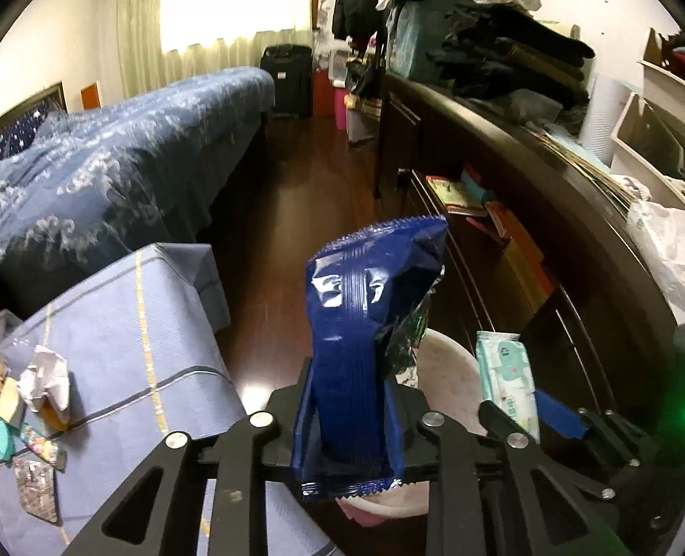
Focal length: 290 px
1. The wipe pack at (507,378): less than 0.3 metres from camera?
Yes
2. The dark blue snack wrapper at (369,308) — depth? Tell me briefly.
0.092 metres.
3. What's the depth of the spot at (213,142) in this frame? Tell me briefly.
Estimated at 0.822 metres.
4. What's the depth of the black suitcase at (288,79) in this frame? Tell me briefly.
Its depth is about 1.970 metres.
5. The blue ottoman at (133,327) — depth? Tell me briefly.
It's roughly 0.215 metres from the lens.
6. From the camera, how far is the dark wooden cabinet at (558,216)? Tell me briefly.
Close to 0.252 metres.
7. Give me the range from the camera to the spot at (578,203). Tell me briefly.
Estimated at 0.216 metres.
